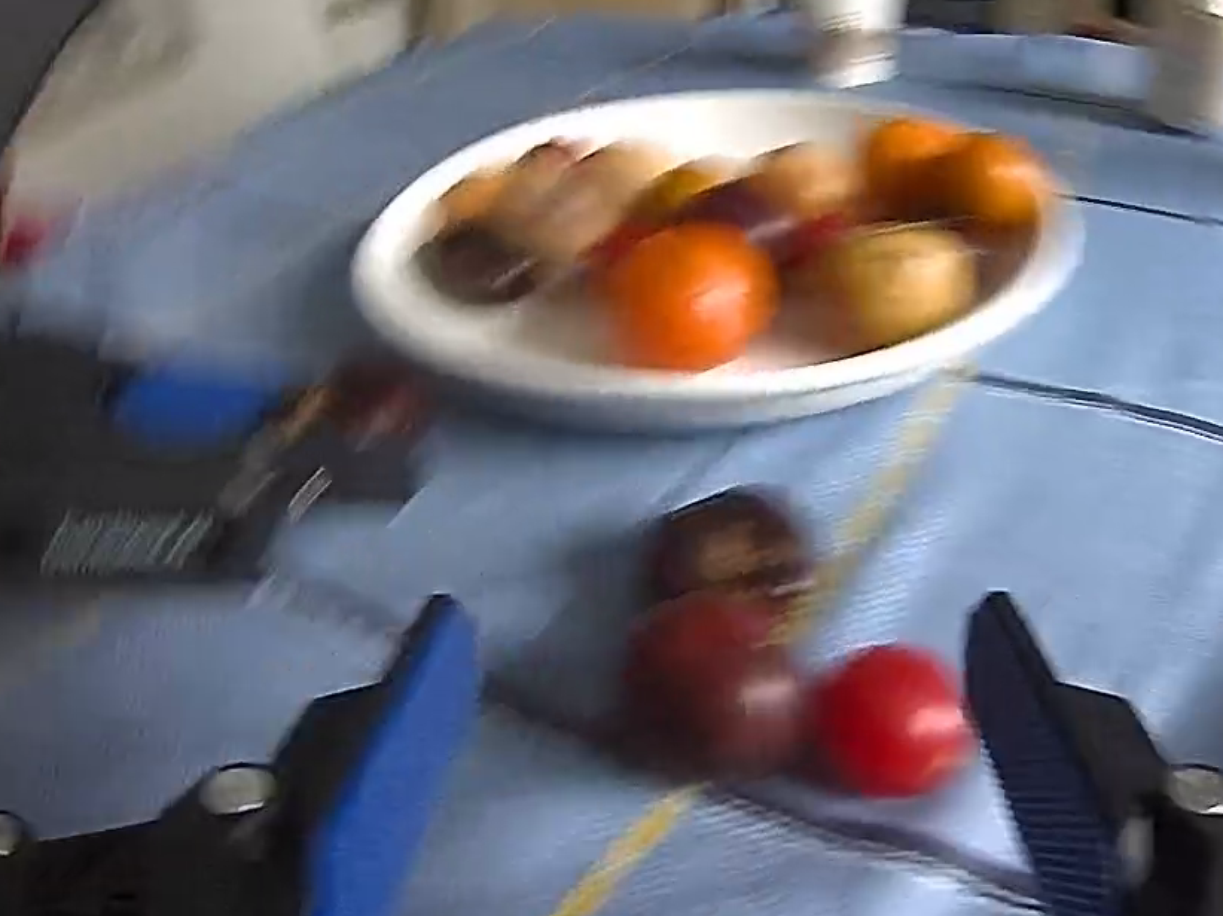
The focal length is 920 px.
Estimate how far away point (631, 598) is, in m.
0.215
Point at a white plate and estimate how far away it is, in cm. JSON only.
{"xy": [796, 385], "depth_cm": 22.7}
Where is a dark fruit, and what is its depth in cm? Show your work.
Position in the image: (714, 687)
Edges: (624, 684), (802, 684)
Size in pixels = 802 - 624 = 178 px
Physical size ≈ 3.3 cm
Depth = focal length · physical size / size in pixels = 920 · 3.3 / 178 = 17.1 cm
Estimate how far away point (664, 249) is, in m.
0.263
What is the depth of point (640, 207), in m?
0.335
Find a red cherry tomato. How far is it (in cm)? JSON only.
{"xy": [887, 714], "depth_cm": 15.9}
